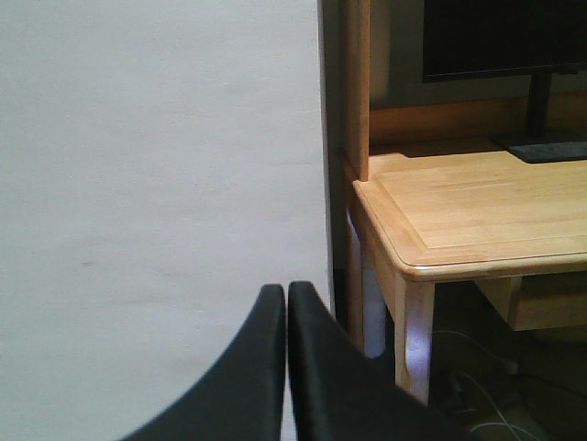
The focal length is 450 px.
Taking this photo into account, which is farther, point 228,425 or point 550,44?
point 550,44

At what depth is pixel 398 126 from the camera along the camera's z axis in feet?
3.28

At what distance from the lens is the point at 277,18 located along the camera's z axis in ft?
2.33

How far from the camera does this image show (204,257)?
2.818ft

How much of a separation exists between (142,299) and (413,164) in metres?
0.58

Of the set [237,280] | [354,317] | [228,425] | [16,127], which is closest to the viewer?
[228,425]

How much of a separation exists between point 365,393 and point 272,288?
0.04m

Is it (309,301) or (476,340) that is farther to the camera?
(476,340)

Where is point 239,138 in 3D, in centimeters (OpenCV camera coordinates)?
(-7.5, -10.5, 77.6)

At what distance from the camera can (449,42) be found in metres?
0.81

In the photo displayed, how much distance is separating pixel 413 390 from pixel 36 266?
2.266 ft

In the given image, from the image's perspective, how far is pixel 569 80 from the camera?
1001mm

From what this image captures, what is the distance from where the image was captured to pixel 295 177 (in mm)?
804

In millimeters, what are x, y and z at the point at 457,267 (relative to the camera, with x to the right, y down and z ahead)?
(203, 79, 539)

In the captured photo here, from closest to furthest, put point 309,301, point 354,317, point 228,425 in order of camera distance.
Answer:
point 228,425, point 309,301, point 354,317

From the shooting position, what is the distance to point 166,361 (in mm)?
949

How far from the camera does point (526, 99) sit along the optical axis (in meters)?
0.99

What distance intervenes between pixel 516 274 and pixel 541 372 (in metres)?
0.98

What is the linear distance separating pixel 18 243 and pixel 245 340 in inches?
34.99

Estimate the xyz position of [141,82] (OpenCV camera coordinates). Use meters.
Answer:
(-0.229, -0.190, 0.739)

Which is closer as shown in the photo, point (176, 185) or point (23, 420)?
point (176, 185)

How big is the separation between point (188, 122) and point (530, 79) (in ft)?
2.49

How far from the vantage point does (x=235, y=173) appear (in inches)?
31.42
